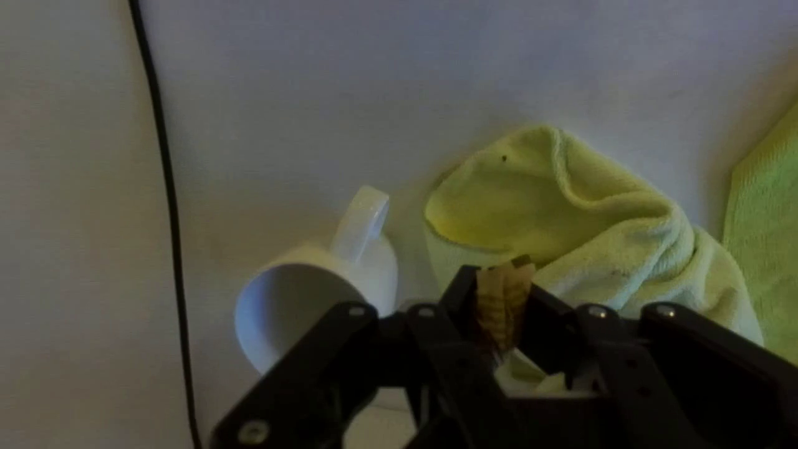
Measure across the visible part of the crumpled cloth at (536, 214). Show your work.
Actual size ≈ 18.3 cm
Edges: (427, 195), (723, 247)
Size in the image = √((723 - 427)² + (247 - 195)²) = 301 px
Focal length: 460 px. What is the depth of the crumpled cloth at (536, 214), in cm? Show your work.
Distance = focal length · actual size / size in the image = 460 · 18.3 / 301 = 28.0 cm
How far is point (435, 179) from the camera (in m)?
0.310
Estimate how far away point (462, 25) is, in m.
0.277
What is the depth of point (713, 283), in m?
0.271
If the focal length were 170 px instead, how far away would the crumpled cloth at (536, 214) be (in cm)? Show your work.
Distance = focal length · actual size / size in the image = 170 · 18.3 / 301 = 10.3 cm
